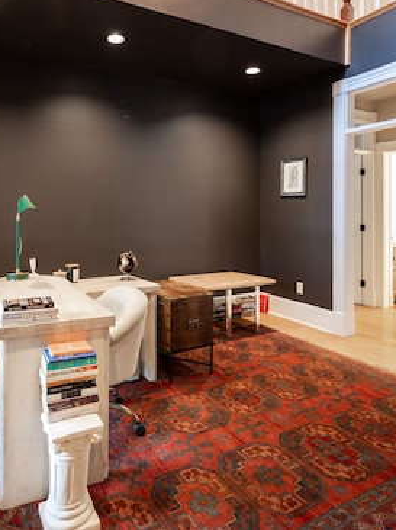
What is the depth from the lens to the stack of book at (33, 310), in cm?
149.1
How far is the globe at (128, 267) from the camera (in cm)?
292.0
